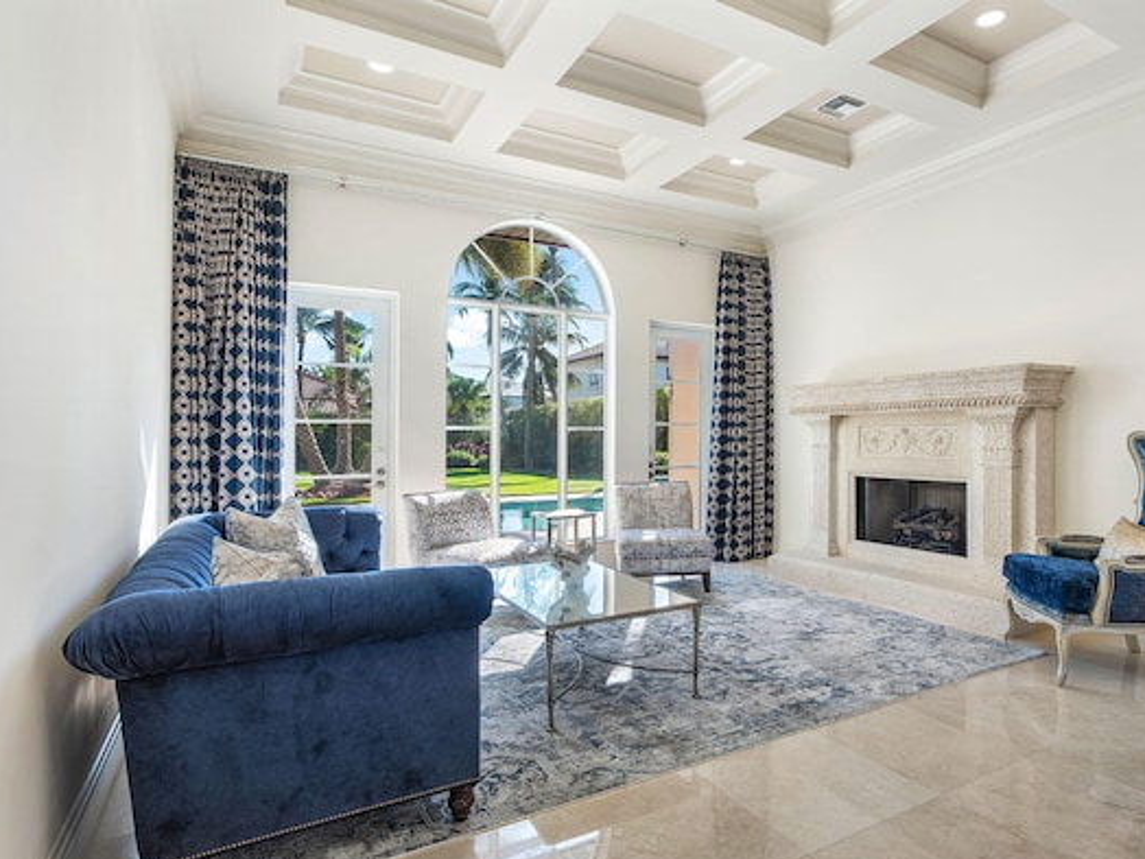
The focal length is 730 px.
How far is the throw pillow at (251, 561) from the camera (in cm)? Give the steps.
Endpoints: (210, 570), (304, 570)
True span ~ 30.3 cm
Span in pixels = 304 - 210 = 94 px
Depth = focal length * true span / span in pixels = 730 * 30.3 / 94 = 235.3 cm
